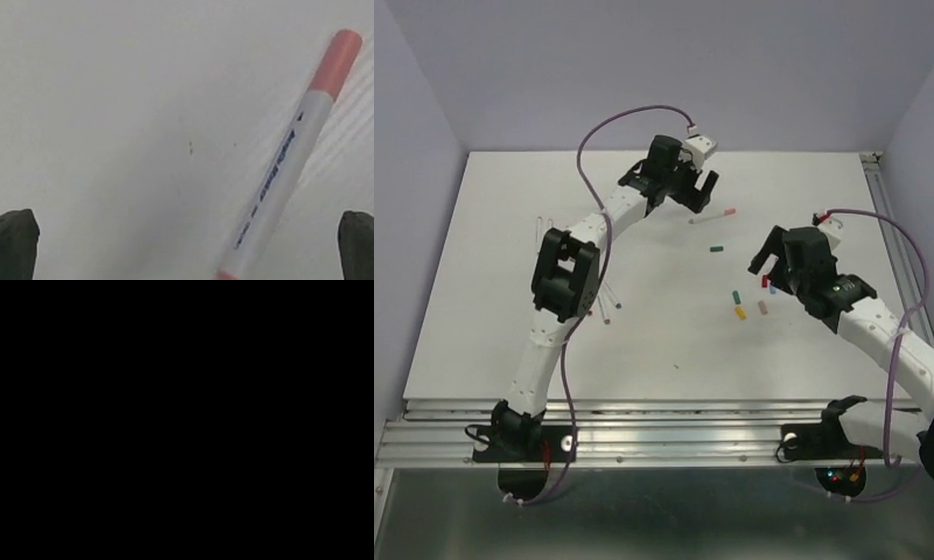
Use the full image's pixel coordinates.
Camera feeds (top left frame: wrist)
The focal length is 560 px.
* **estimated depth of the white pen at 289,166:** 9 in
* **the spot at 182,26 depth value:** 10 in
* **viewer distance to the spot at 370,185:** 9 in
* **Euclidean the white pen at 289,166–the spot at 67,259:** 4 in
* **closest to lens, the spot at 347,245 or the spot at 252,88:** the spot at 347,245
